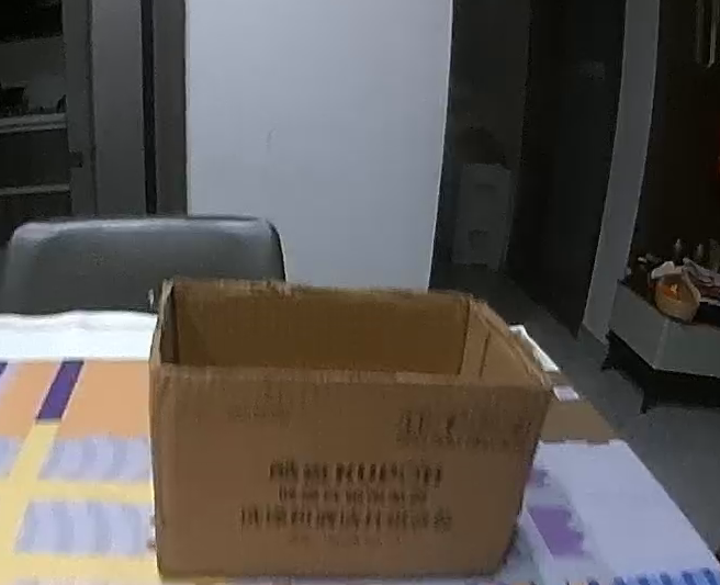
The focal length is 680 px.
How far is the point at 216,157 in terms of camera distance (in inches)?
58.94

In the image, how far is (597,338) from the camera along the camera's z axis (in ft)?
9.350

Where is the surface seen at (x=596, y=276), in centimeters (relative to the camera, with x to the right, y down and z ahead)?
(105.4, -12.0, 289.7)

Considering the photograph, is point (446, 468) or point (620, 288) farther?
point (620, 288)

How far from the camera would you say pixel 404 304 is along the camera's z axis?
0.503 metres

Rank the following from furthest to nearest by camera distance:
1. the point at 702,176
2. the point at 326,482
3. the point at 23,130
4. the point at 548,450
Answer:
the point at 23,130
the point at 702,176
the point at 548,450
the point at 326,482

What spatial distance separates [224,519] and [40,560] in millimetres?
138

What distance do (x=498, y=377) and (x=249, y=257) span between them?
47.7 centimetres

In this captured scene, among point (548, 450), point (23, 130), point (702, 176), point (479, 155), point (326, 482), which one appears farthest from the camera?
point (479, 155)

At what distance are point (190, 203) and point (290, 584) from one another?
4.044ft

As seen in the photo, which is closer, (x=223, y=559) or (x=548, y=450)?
(x=223, y=559)

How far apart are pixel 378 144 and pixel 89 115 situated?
741 mm

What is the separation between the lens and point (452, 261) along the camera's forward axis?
12.633ft

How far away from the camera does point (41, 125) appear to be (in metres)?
3.104

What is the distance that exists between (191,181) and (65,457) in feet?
3.553

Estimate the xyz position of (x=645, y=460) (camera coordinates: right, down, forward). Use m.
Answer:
(0.979, 0.491, 2.084)

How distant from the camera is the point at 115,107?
1.562 m

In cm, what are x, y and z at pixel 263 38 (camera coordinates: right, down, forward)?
(-18.1, -57.2, 142.9)

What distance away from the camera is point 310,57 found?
57.59 inches

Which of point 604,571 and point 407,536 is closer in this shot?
point 407,536

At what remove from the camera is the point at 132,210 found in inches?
63.85

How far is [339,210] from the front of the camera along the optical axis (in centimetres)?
159.2

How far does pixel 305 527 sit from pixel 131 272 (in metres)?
0.547
